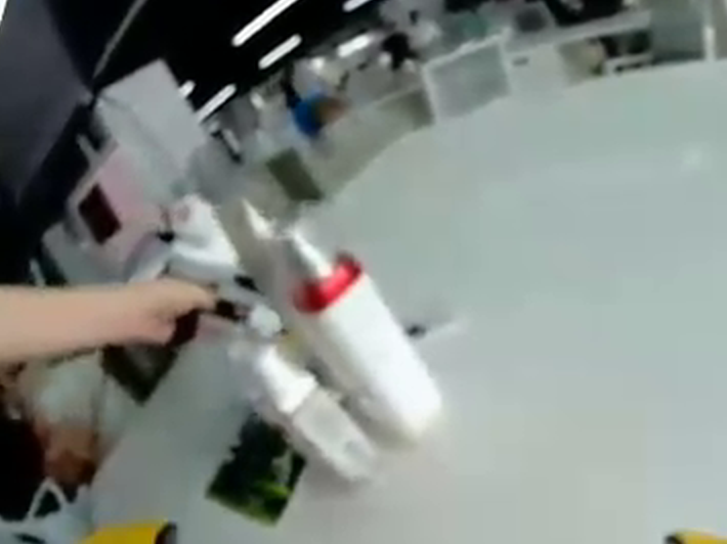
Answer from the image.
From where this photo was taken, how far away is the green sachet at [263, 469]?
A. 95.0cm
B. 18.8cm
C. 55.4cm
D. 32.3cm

D.

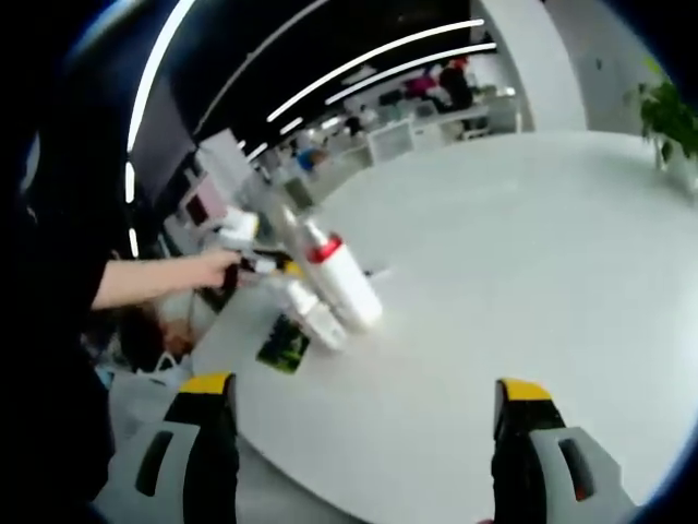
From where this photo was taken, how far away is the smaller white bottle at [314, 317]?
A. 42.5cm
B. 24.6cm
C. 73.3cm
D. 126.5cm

B.

